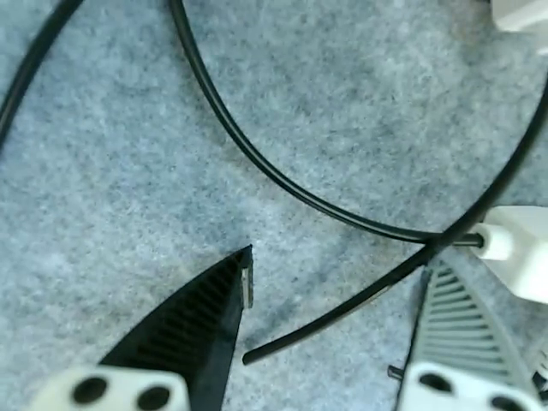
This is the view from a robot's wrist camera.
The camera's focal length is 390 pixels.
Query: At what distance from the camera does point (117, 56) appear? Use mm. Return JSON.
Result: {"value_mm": 105}
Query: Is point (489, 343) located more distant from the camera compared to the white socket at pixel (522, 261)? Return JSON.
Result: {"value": false}
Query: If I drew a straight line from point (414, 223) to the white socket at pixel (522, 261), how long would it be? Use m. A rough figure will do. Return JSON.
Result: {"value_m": 0.03}
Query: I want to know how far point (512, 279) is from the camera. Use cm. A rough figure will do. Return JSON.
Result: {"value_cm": 11}
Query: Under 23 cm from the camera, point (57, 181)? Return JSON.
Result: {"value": true}
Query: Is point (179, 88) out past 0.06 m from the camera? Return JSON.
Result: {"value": true}
